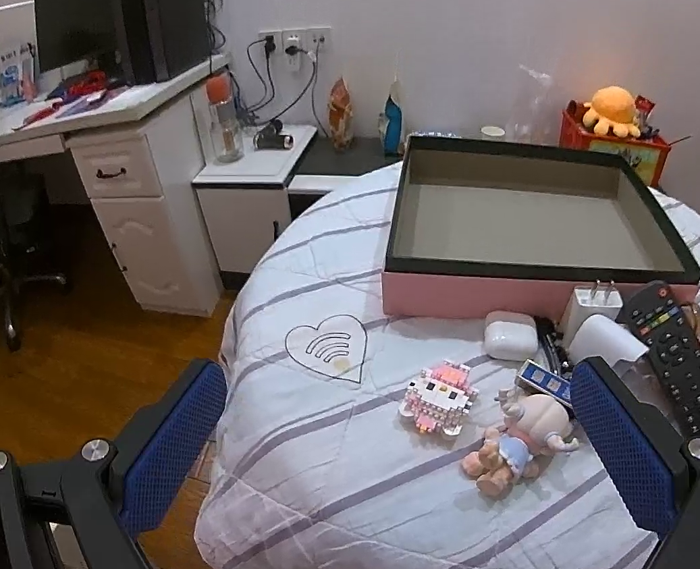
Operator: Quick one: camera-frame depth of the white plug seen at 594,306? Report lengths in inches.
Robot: Around 10.7in
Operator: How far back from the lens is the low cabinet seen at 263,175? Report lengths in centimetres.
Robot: Around 113.1cm
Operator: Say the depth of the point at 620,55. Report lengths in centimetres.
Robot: Around 97.3cm
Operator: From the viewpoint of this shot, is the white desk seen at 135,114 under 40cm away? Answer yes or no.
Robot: No
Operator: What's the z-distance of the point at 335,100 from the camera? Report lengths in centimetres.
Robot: Around 118.8cm
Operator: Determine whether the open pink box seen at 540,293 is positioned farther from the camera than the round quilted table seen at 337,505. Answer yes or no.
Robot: Yes
